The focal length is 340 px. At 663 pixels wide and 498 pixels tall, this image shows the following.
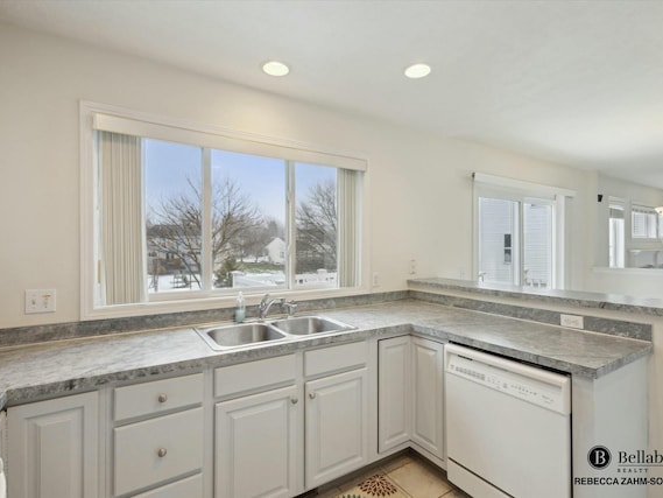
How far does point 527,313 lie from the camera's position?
2165 millimetres

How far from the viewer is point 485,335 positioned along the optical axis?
73.2 inches

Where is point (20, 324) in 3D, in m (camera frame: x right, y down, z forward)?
(-1.53, 0.37, 1.69)

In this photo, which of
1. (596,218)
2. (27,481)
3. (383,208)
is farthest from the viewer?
(596,218)

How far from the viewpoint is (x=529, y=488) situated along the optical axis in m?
1.52

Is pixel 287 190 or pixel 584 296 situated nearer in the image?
pixel 584 296

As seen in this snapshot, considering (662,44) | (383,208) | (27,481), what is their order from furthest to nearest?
(383,208), (662,44), (27,481)

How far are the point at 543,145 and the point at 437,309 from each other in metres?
2.42

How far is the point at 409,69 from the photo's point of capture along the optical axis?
6.81 ft

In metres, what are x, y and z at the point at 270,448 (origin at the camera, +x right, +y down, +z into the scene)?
(-0.30, 1.00, 1.71)

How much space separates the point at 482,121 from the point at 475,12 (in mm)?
1563

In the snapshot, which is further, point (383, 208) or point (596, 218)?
point (596, 218)

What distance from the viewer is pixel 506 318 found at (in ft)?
7.35

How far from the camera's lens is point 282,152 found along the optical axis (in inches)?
95.8

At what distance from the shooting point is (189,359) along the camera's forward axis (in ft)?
4.95

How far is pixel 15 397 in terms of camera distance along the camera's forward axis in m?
1.21

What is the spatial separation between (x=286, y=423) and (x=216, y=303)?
2.84 ft

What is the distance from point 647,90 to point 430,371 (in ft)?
8.00

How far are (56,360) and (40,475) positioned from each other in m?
0.43

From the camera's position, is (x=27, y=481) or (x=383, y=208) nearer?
(x=27, y=481)

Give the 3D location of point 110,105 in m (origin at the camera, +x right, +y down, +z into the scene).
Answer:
(-1.22, -0.79, 1.88)

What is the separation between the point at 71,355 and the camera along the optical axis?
61.4 inches

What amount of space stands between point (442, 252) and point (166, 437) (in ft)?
8.95
